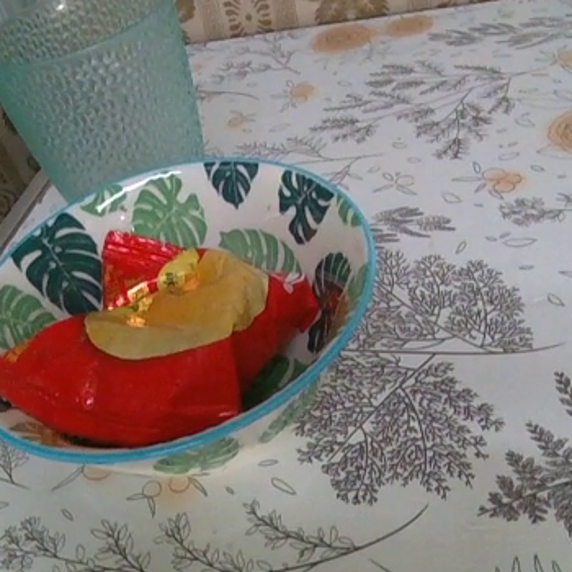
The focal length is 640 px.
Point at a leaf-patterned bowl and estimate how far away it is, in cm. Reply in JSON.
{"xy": [345, 308], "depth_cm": 16.9}
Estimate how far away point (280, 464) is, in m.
0.197
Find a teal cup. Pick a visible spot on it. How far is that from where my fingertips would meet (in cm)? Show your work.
Where the fingertips would meet: pixel (256, 549), depth ≈ 9.4 cm
Teal cup: pixel (95, 79), depth ≈ 21.4 cm
Ahead = object depth - fingertip depth = 21.4 - 9.4 = 12.0 cm
Right of the fingertips ≈ -5.2 cm
Down from the fingertips ≈ -11.4 cm
Total distance = √(ahead² + right² + down²) = √(12.0² + (-5.2)² + (-11.4)²) = 17.3 cm
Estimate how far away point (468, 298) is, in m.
0.226
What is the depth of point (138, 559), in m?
0.185
